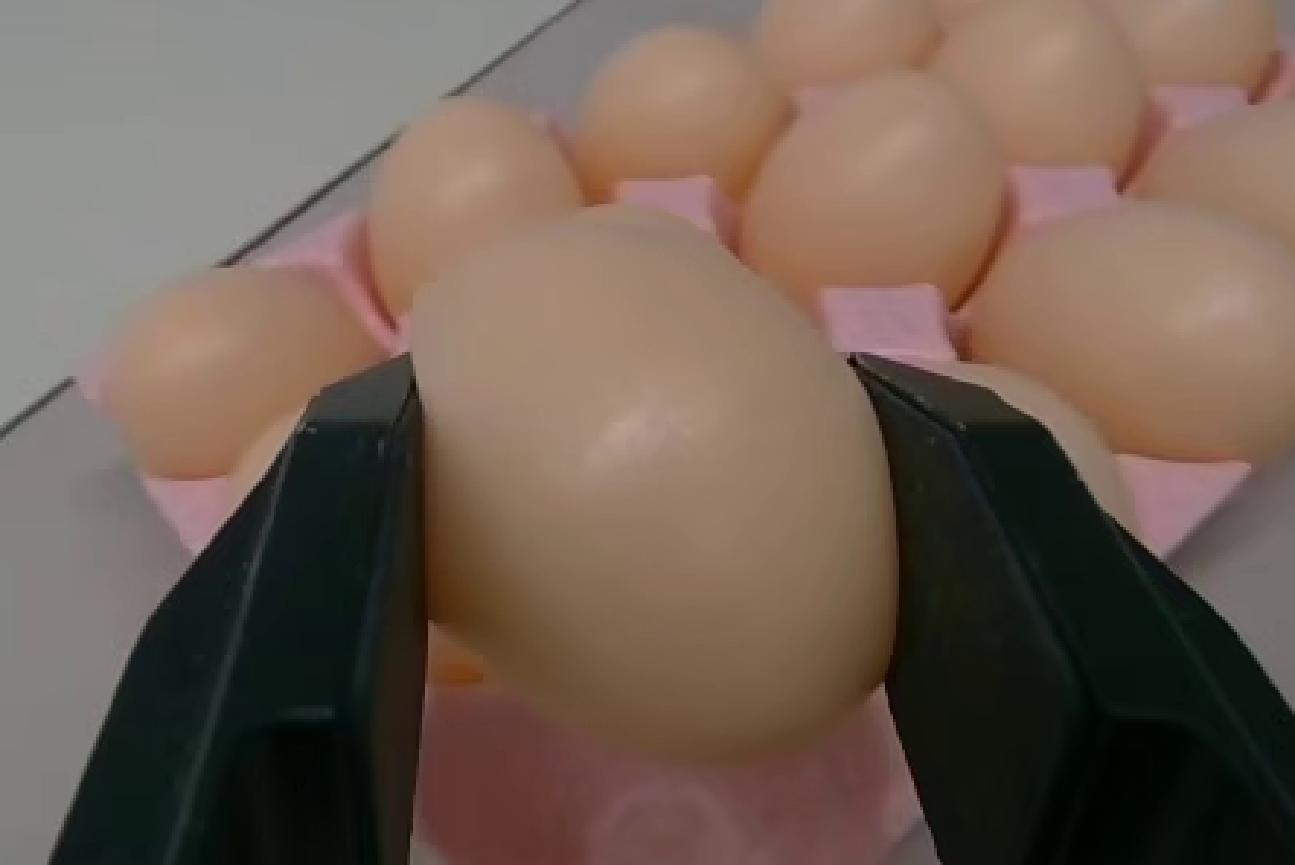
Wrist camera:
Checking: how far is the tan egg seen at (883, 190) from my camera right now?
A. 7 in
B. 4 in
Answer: A.
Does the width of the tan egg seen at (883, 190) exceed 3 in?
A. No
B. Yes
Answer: A.
